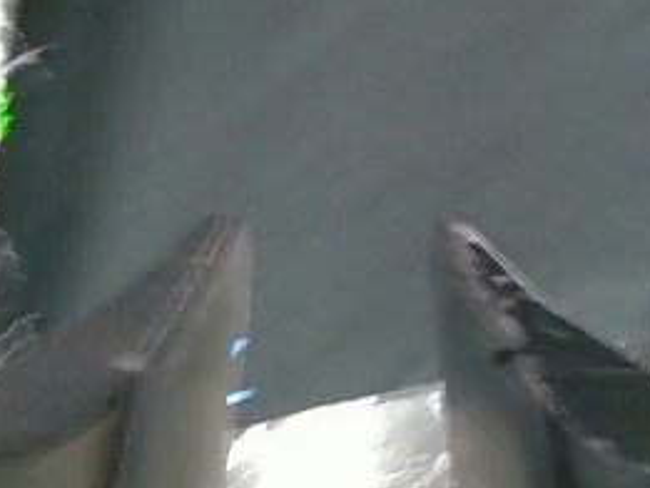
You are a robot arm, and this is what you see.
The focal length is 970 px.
I'm trying to tell which is farther from the camera, the point at column 285, row 232 or the point at column 603, row 135.
1) the point at column 603, row 135
2) the point at column 285, row 232
1
From this vantage point, how far off is the point at column 41, row 235?
1) 8.9 inches
2) 16.8 inches
1
What is the distance between the camera and the point at column 549, row 153?
1) 11.0 inches
2) 22.1 inches
1
From the viewpoint of this shot, is the point at column 424, row 332 under 30 inches away?
1) No
2) Yes
2
Estimate the camera's range to the point at column 125, row 349.
1) 3.8 inches
2) 5.4 inches
1
How much distance lies between the point at column 549, row 153 and the point at column 183, row 168, point to point?
1) 4.5 inches
2) 2.5 inches
1
So is the point at column 183, row 168 further from the camera than 5.9 inches, would you say?
1) Yes
2) No
1
